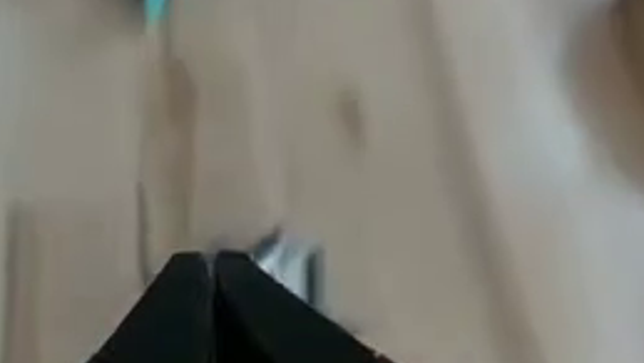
range to the spot at pixel (x=130, y=229): 0.26 m
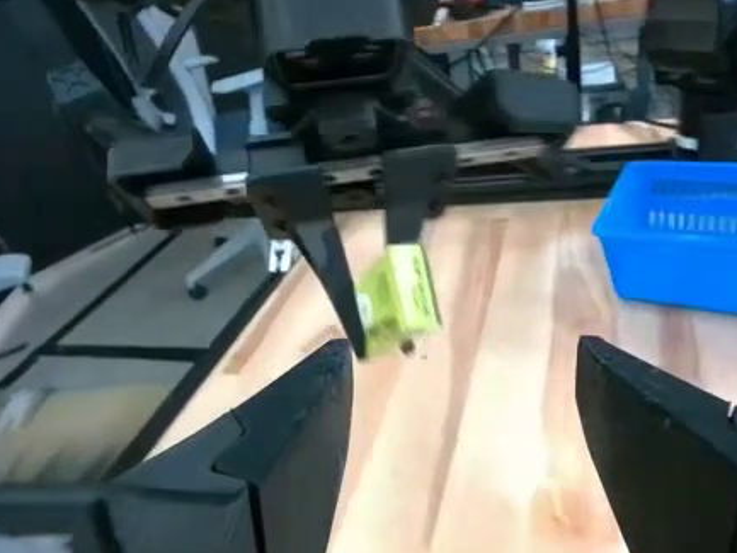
range to the spot at pixel (x=220, y=203): 0.25 m
